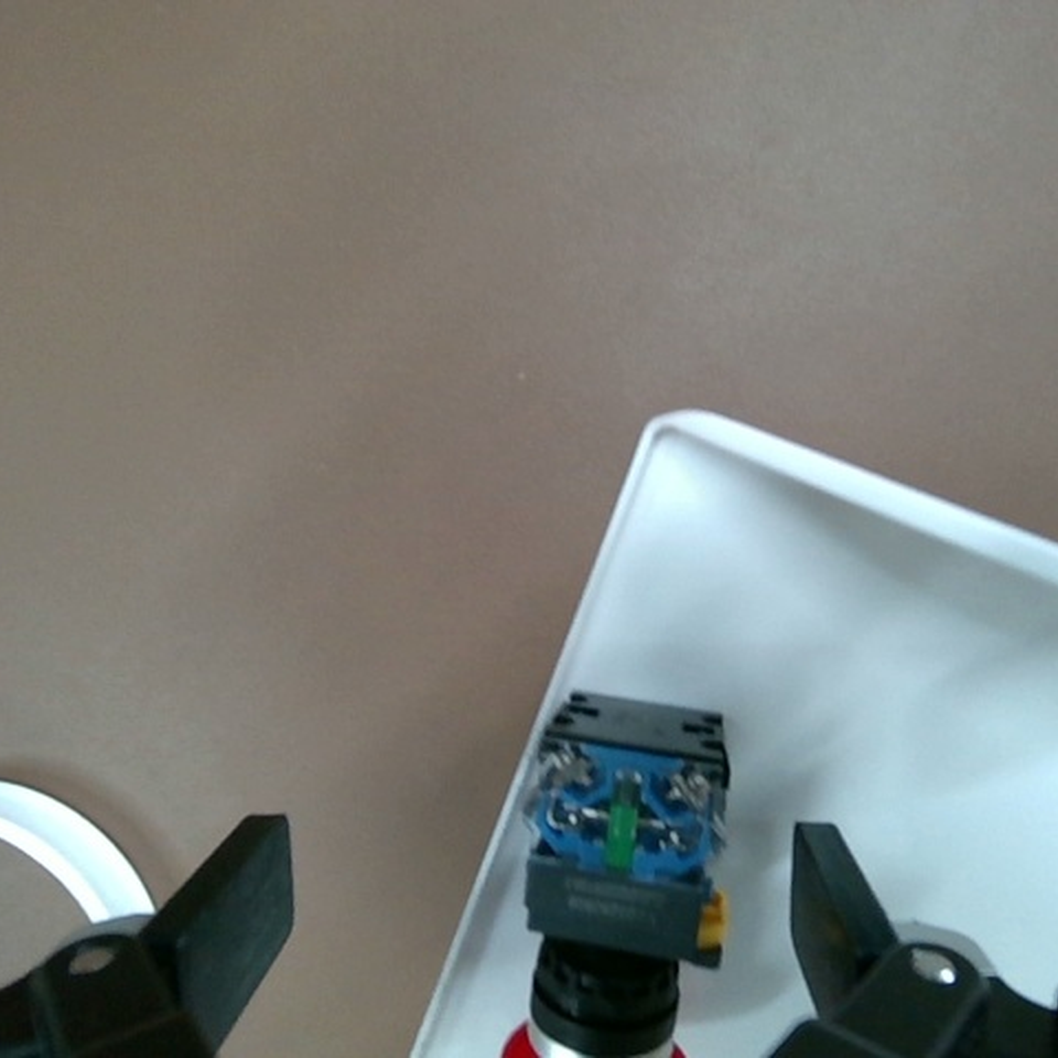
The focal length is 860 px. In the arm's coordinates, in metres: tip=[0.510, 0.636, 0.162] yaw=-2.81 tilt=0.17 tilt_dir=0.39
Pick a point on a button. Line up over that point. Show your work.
Button: pixel (622, 871)
Where the gripper would land: (548, 842)
Offset right in the picture ≈ 0.016 m
Offset up in the picture ≈ 0.000 m
Picture right, in the arm's axes = (cos(yaw), sin(yaw)) = (cos(-2.81), sin(-2.81)) = (-0.946, -0.326)
Picture up, in the arm's axes = (-sin(yaw), cos(yaw)) = (0.326, -0.946)
Move = offset right × picture right + offset up × picture up = 0.016 × (-0.946, -0.326) + 0.000 × (0.326, -0.946) = (-0.015, -0.005) m
New position = tip + move = (0.510, 0.636) + (-0.015, -0.005) = (0.495, 0.631) m
Length of the move = √((-0.015)² + (-0.005)²) = 0.016 m
Already lined up (within 0.02 m)? 0.016 < 0.02, so yes
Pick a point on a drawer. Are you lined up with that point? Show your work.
Drawer: pixel (953, 640)
Where the gripper would land: (548, 842)
Offset right in the picture ≈ 0.078 m
Offset up in the picture ≈ 0.036 m
Picture right, in the arm's axes = (cos(yaw), sin(yaw)) = (cos(-2.81), sin(-2.81)) = (-0.946, -0.326)
Picture up, in the arm's axes = (-sin(yaw), cos(yaw)) = (0.326, -0.946)
Move = offset right × picture right + offset up × picture up = 0.078 × (-0.946, -0.326) + 0.036 × (0.326, -0.946) = (-0.062, -0.059) m
New position = tip + move = (0.510, 0.636) + (-0.062, -0.059) = (0.448, 0.577) m
Length of the move = √((-0.062)² + (-0.059)²) = 0.086 m
Lined up (within 0.02 m)? 0.086 ≥ 0.02, so no
